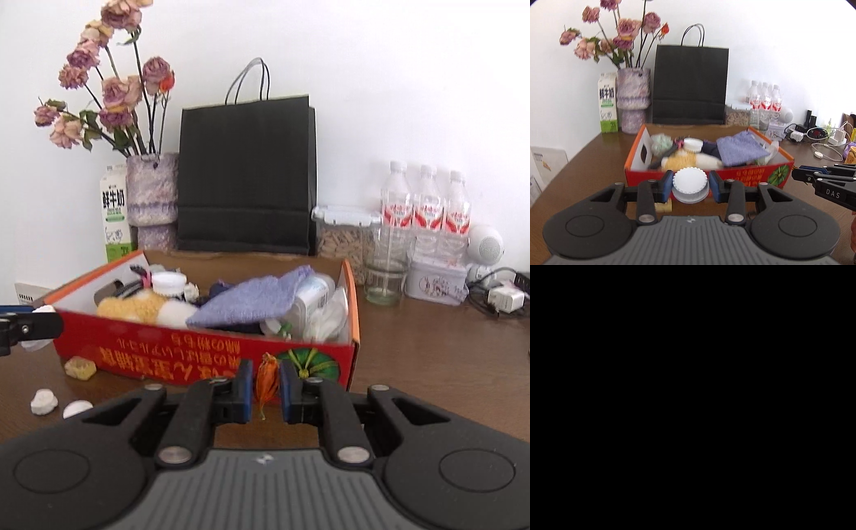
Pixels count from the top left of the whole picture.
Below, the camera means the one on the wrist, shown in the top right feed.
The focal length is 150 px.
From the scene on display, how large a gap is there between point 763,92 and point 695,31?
0.389 meters

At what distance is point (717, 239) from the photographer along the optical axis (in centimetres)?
4.6

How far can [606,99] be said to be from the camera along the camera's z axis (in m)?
0.494

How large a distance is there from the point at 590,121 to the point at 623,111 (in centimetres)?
25.0

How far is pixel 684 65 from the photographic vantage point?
0.477m

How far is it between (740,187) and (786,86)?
2.486 feet

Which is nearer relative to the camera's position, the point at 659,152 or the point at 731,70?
the point at 659,152

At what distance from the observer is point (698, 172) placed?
5.56 inches

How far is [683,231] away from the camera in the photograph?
51 mm

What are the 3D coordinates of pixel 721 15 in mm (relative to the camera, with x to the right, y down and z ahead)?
(127, -521, 495)

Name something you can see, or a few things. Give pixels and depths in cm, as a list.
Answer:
- white jar (692, 144): 31.4 cm
- black bag (690, 85): 50.0 cm
- red box (750, 175): 25.0 cm
- white ribbed cap (689, 181): 13.4 cm
- purple cloth (739, 149): 31.7 cm
- yellow plush toy (680, 160): 27.7 cm

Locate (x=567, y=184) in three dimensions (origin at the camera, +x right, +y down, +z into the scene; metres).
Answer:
(-0.278, 0.107, 0.241)

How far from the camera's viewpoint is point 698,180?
135mm

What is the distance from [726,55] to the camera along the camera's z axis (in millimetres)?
459

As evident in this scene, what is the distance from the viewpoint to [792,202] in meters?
0.062

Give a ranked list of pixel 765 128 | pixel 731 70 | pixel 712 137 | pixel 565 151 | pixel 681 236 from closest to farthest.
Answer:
pixel 681 236
pixel 712 137
pixel 765 128
pixel 731 70
pixel 565 151

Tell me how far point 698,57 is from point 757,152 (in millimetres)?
368

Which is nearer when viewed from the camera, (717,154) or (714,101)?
(717,154)
